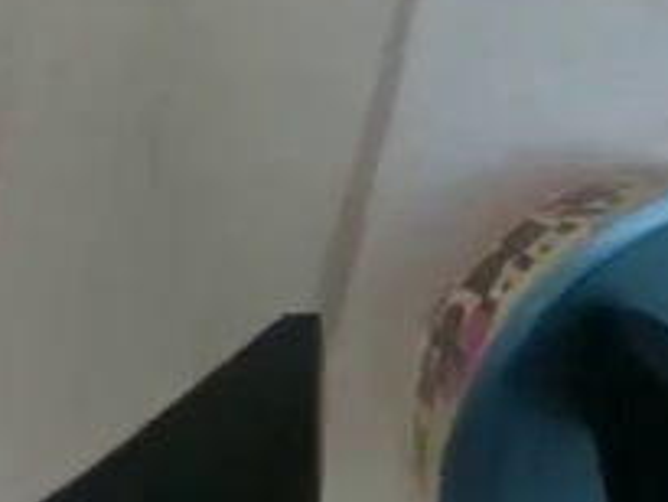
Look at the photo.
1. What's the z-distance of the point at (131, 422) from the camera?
approximately 11.7 cm
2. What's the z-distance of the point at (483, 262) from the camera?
approximately 11.2 cm
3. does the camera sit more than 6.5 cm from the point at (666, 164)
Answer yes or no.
yes
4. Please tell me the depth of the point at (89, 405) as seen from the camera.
approximately 11.6 cm
